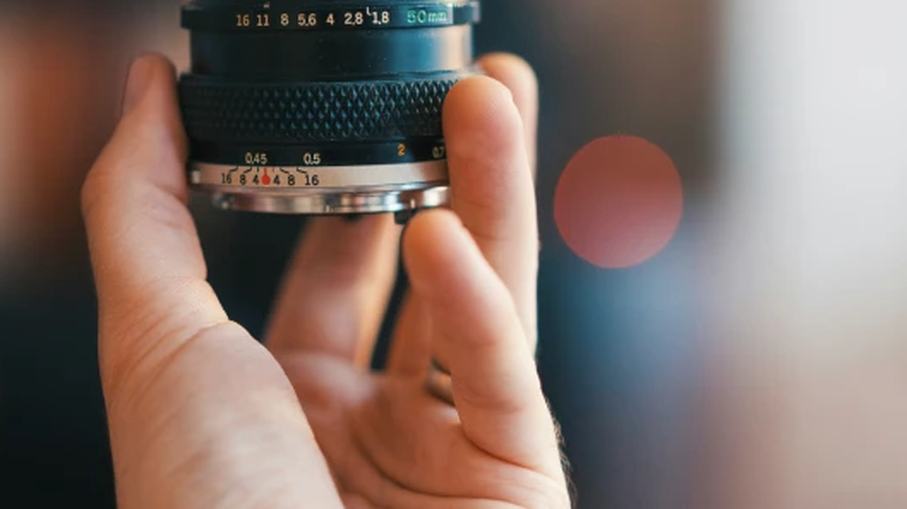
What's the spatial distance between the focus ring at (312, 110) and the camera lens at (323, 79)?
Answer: 7 mm
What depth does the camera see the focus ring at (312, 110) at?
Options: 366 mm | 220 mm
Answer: 366 mm
